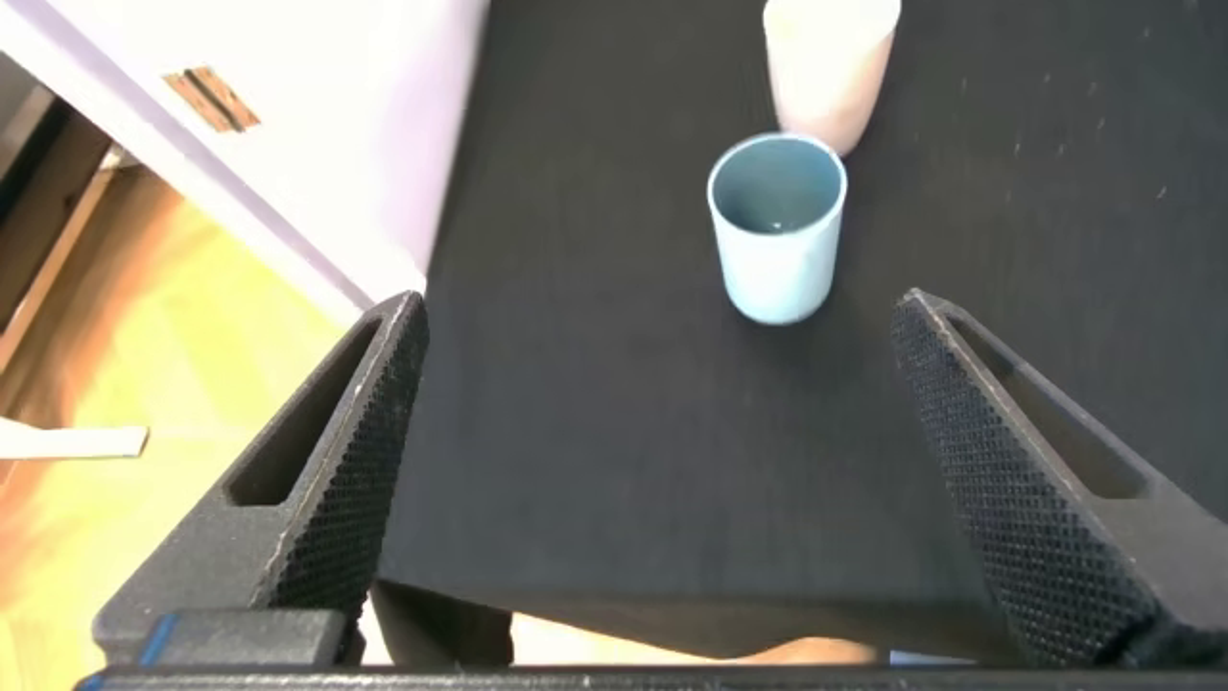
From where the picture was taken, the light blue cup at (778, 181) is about 14.2 in away.
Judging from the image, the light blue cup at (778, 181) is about 4.4 in long.
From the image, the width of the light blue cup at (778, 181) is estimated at 2.5 in.
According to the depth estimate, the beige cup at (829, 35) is 15.0 in from the camera.
